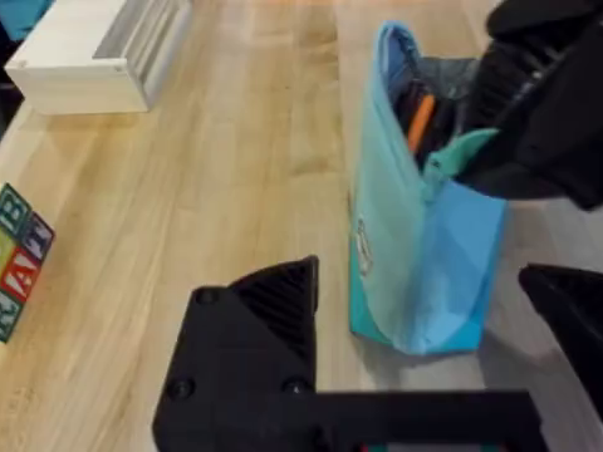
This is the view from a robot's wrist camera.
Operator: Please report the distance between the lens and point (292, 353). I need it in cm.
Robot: 14.3 cm, roughly.
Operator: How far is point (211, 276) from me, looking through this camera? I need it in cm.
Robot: 32.3 cm or so.
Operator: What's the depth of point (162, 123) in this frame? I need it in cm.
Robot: Somewhere near 42.9 cm.
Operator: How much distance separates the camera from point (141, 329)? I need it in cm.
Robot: 30.6 cm.
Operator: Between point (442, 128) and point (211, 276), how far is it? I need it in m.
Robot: 0.196 m or so.
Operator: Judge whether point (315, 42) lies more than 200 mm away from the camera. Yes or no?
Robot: yes
